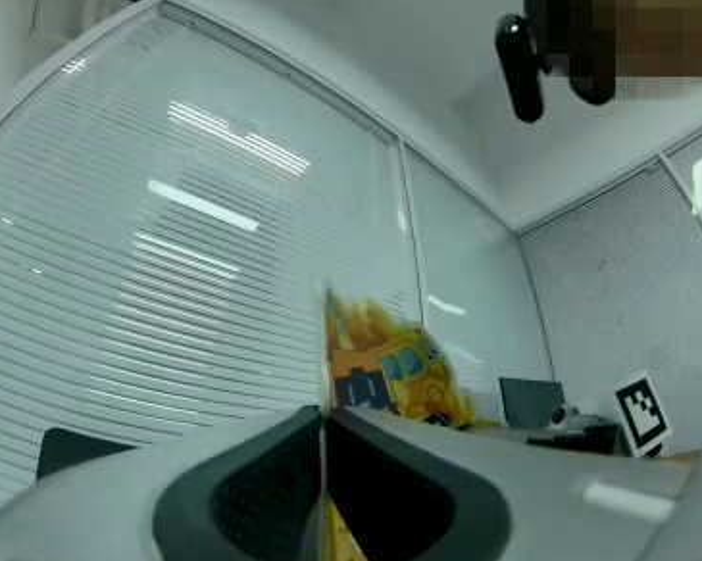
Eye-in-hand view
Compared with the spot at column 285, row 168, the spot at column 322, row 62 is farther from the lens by 0.379 metres.
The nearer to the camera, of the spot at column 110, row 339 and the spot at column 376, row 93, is the spot at column 110, row 339.
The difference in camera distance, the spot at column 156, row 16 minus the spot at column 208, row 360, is 0.184 metres.
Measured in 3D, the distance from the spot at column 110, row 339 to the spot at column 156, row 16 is 1.172 metres.
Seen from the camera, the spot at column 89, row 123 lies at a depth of 0.459 metres.
